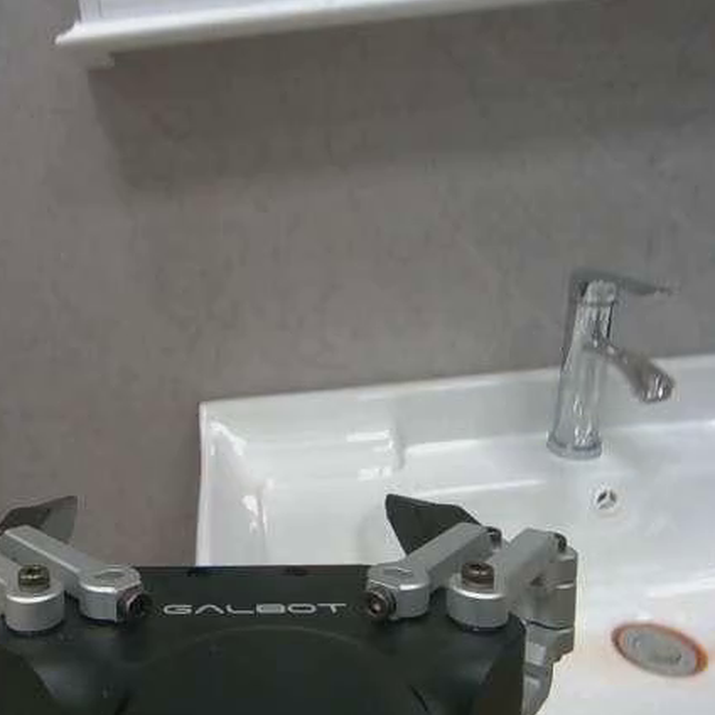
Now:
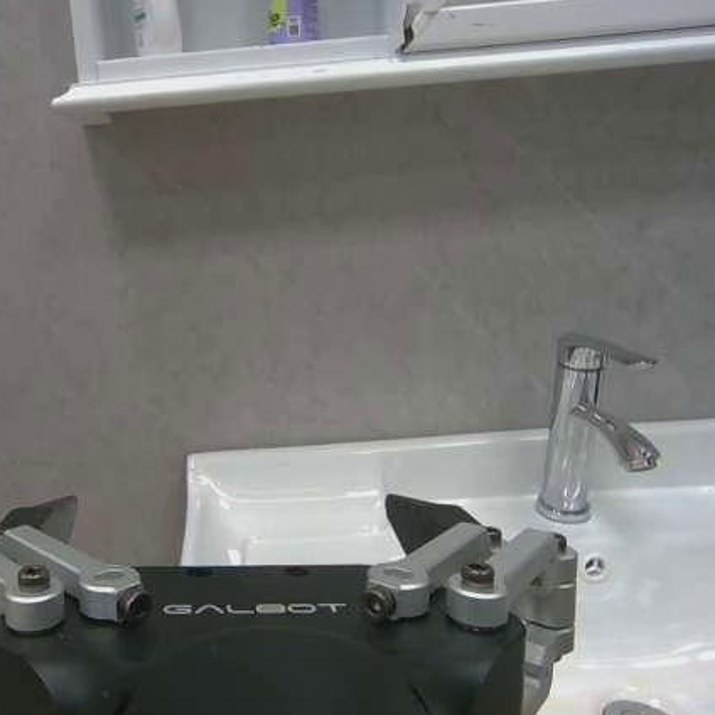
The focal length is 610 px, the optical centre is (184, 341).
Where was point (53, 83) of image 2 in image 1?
[55, 23]
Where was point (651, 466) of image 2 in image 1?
[666, 396]
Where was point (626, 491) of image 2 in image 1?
[637, 427]
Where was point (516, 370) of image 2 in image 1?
[527, 309]
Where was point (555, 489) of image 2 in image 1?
[567, 427]
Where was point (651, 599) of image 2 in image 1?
[663, 528]
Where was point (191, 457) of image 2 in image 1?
[203, 405]
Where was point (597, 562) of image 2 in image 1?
[609, 495]
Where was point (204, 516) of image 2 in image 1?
[219, 463]
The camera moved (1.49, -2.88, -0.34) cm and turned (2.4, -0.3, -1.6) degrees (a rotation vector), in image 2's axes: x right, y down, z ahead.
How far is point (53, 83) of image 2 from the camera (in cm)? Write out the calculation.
In image 1: (55, 23)
Lens distortion: small
With the camera's turn undone = (55, 23) rotated by (-2.4, 0.3, 1.6) degrees = (69, 52)
Shift in y = 52 - 83 = -31 px
Pixels from centre = 52 - 341 = -289 px
Depth = (focal length * move down - pixels from centre * move ahead) / shift = (610 * (-2.88) - (-289) * (-0.34)) / (-31) = (-1756.8 - 98.26) / (-31) = -1855.06 / (-31) = 59.8 cm
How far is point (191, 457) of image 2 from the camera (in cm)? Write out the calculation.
In image 1: (203, 405)
Lens distortion: small
With the camera's turn undone = (203, 405) rotated by (-2.4, 0.3, 1.6) degrees = (204, 432)
Shift in y = 432 - 457 = -25 px
Pixels from centre = 432 - 341 = 91 px
Depth = (focal length * move down - pixels from centre * move ahead) / shift = (610 * (-2.88) - 91 * (-0.34)) / (-25) = (-1756.8 - (-30.94)) / (-25) = -1725.86 / (-25) = 69.0 cm
